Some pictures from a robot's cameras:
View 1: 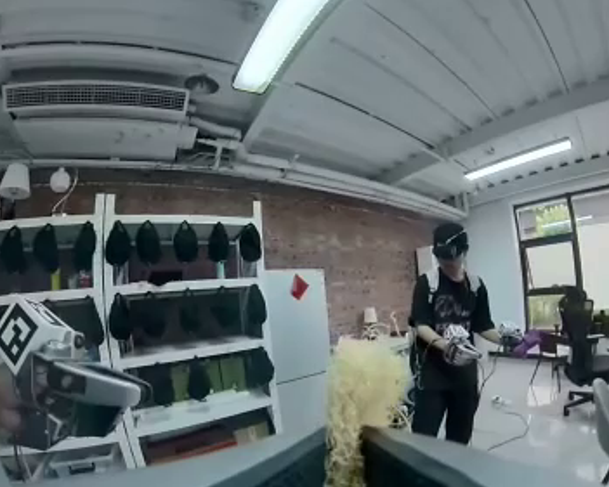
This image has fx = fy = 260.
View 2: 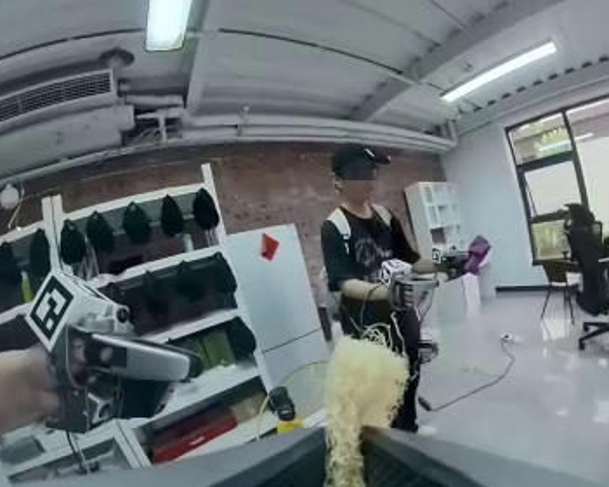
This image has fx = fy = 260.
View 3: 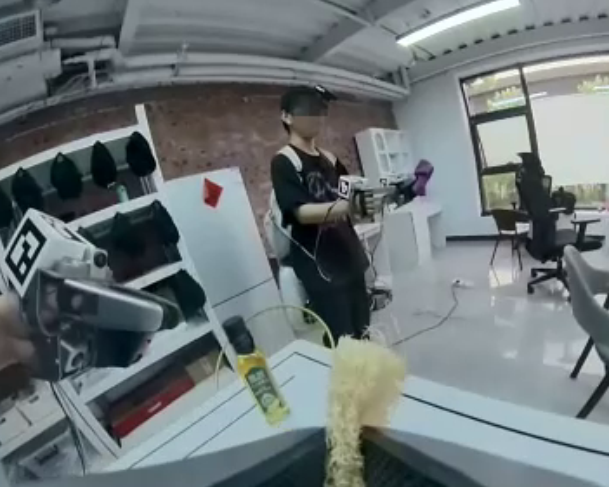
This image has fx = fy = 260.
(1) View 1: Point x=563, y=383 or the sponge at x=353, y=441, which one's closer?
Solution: The sponge at x=353, y=441
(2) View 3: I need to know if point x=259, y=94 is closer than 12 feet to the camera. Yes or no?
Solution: Yes
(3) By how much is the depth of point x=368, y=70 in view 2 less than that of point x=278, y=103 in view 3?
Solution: 1.4 feet
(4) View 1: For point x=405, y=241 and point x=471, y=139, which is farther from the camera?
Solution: Point x=405, y=241
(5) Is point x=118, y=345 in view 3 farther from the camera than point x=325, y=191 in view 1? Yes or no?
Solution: No
